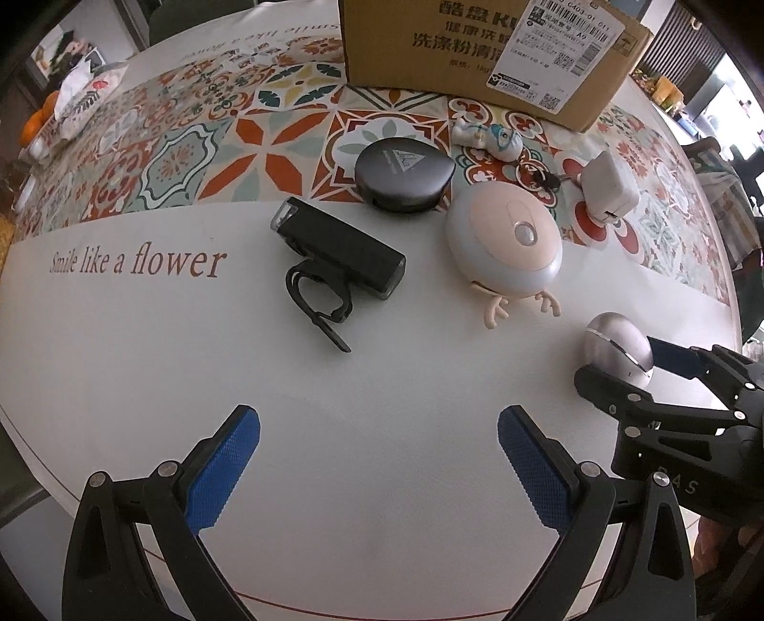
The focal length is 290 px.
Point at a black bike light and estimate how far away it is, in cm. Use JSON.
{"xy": [339, 253], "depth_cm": 13.4}
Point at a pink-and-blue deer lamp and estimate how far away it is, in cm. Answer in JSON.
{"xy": [504, 249], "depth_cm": 13.1}
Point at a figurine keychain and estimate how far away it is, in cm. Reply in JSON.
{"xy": [497, 139], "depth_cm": 15.9}
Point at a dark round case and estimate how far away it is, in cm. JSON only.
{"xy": [404, 175], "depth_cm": 14.3}
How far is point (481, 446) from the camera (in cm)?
14.2
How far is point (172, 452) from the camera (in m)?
0.136
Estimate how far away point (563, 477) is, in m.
0.062
